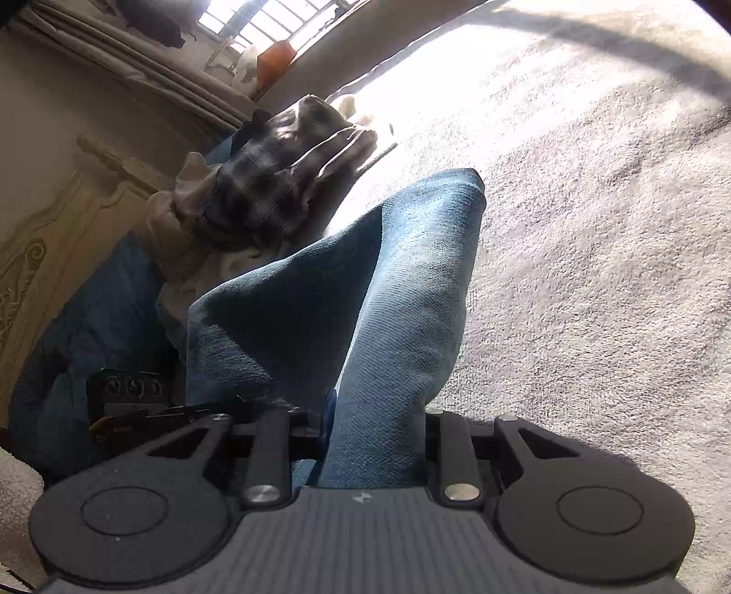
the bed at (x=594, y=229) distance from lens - 20.5 centimetres.
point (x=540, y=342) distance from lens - 20.7 centimetres.
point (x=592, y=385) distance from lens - 17.1 centimetres.
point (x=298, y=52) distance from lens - 141.0 centimetres.
